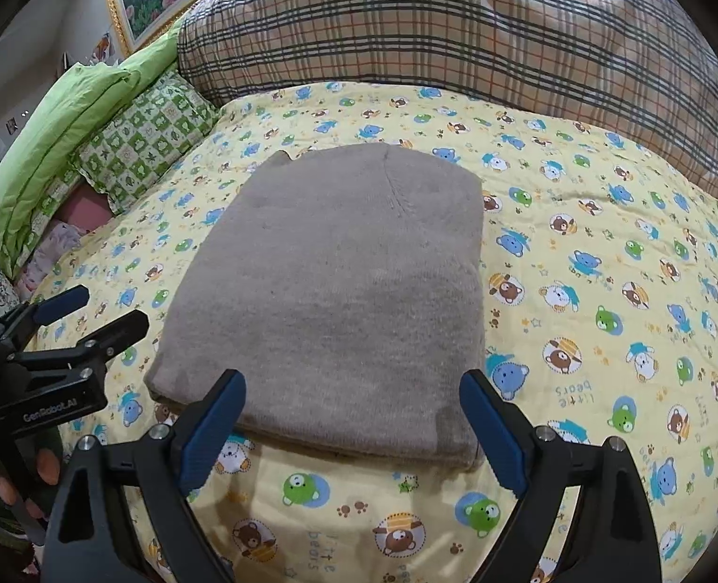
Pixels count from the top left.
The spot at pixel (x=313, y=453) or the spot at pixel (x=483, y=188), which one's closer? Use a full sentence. Looking at the spot at pixel (x=483, y=188) and the spot at pixel (x=313, y=453), the camera sits closer to the spot at pixel (x=313, y=453).
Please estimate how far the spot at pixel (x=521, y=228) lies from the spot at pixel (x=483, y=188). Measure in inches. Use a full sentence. The distance separating the spot at pixel (x=521, y=228) and the spot at pixel (x=483, y=188) is roughly 2.5in.
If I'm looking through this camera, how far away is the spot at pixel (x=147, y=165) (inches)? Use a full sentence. The estimated depth of the spot at pixel (x=147, y=165) from the camera is 18.1in.
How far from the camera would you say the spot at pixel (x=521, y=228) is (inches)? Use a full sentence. The camera's distance to the spot at pixel (x=521, y=228) comes out to 10.1in.
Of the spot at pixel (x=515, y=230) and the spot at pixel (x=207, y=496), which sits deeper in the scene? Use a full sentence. Ranking the spot at pixel (x=515, y=230) and the spot at pixel (x=207, y=496) by depth, the farther comes out as the spot at pixel (x=515, y=230).
